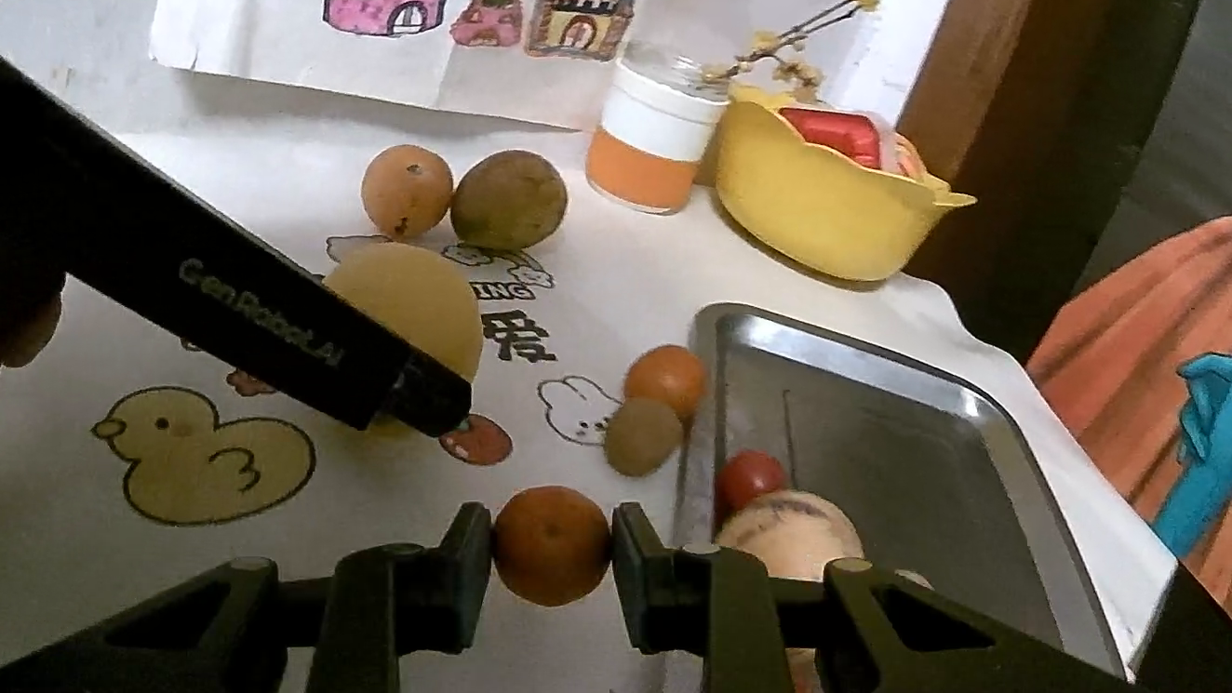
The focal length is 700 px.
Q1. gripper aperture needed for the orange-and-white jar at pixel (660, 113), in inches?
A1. 3 inches

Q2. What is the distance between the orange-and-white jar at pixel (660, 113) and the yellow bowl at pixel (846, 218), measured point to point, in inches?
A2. 6 inches

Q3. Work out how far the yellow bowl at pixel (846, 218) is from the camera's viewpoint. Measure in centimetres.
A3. 44 centimetres

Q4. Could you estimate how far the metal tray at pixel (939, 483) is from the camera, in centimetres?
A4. 30 centimetres

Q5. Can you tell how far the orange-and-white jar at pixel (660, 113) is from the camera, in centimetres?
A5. 44 centimetres

